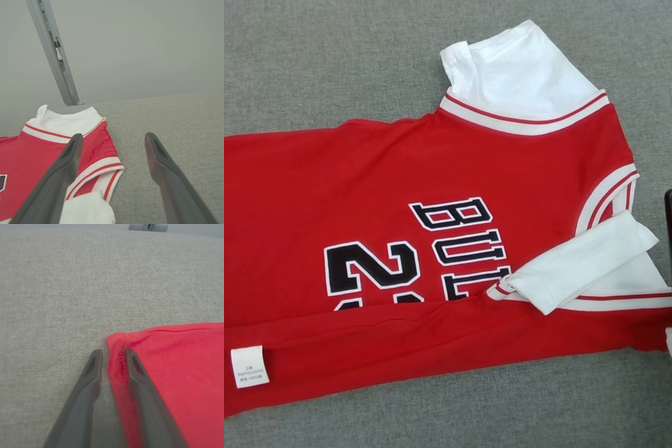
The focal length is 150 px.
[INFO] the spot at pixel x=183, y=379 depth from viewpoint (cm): 9.6
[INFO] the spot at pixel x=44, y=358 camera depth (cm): 9.8
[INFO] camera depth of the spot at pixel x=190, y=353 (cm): 10.6
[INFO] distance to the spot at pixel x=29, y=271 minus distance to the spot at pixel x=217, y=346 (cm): 2.3
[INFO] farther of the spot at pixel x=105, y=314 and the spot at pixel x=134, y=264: spot at pixel x=134, y=264
